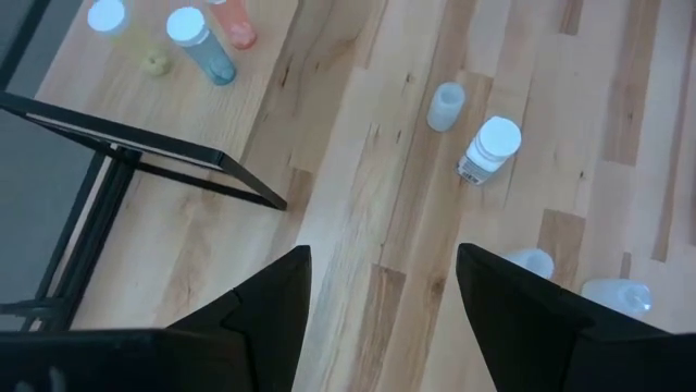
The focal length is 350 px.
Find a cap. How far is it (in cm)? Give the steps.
Location: (187, 28)
Edges: (168, 34), (204, 19)
Size in the image = √((204 - 168)² + (34 - 19)²) = 39 px
Physical size ≈ 2.7 cm
Depth = focal length × physical size / size in the image = 350 × 2.7 / 39 = 24.2 cm
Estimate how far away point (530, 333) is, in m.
0.070
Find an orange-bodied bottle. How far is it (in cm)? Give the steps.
Location: (240, 22)
Edges: (221, 27), (248, 16)
Size in the image = √((248 - 221)² + (27 - 16)²) = 29 px
Physical size ≈ 2.4 cm
Depth = focal length × physical size / size in the image = 350 × 2.4 / 29 = 29.0 cm
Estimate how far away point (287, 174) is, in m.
0.430
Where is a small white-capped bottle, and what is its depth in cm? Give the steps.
Location: (448, 101)
Edges: (434, 128), (456, 84)
Size in the image = √((456 - 434)² + (128 - 84)²) = 49 px
Physical size ≈ 5.7 cm
Depth = focal length × physical size / size in the image = 350 × 5.7 / 49 = 40.7 cm
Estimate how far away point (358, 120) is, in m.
0.438
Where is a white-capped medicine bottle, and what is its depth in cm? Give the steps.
Location: (496, 142)
Edges: (474, 139), (504, 162)
Size in the image = √((504 - 474)² + (162 - 139)²) = 38 px
Physical size ≈ 3.7 cm
Depth = focal length × physical size / size in the image = 350 × 3.7 / 38 = 34.1 cm
